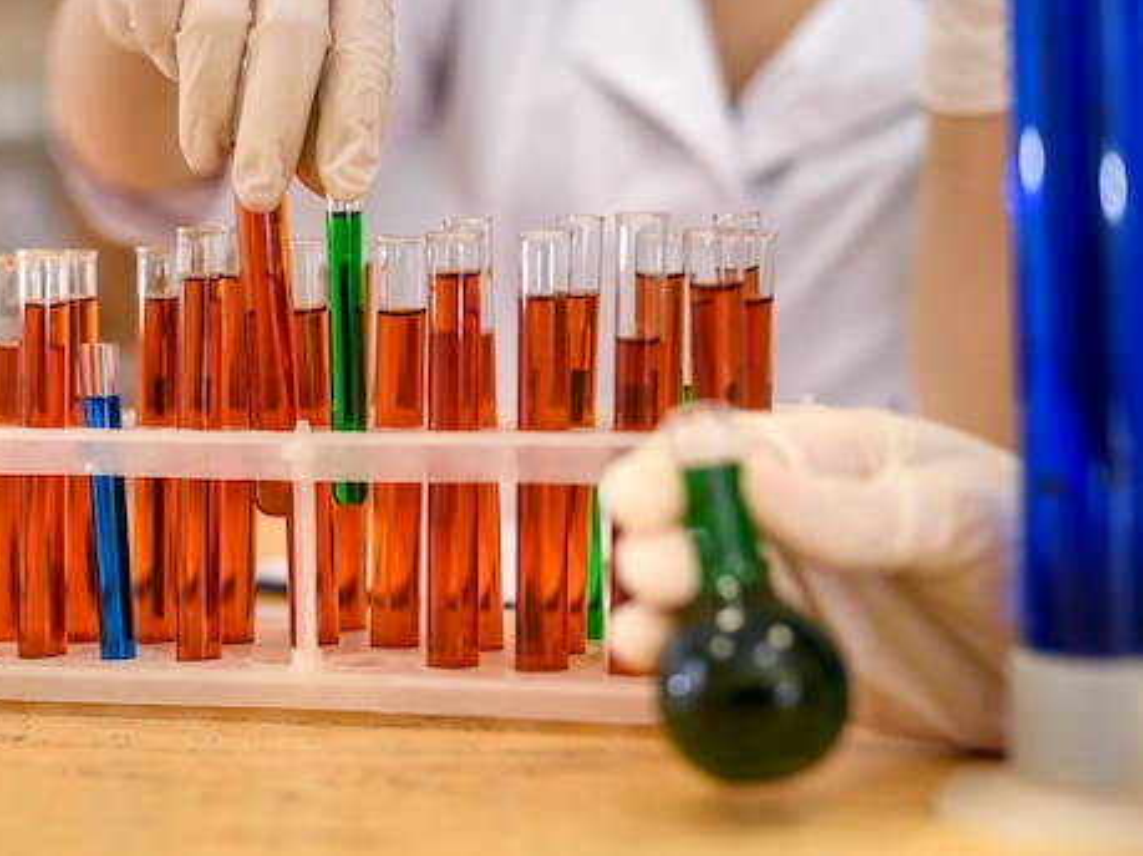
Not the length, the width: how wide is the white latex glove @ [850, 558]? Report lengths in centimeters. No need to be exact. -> 9 cm.
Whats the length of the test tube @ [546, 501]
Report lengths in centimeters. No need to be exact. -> 14 cm.
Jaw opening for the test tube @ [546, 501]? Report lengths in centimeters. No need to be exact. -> 2 cm.
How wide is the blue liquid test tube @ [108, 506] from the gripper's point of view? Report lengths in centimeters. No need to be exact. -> 1 cm.
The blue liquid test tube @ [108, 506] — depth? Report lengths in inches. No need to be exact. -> 35 in.
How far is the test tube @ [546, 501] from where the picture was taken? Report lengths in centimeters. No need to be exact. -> 87 cm.
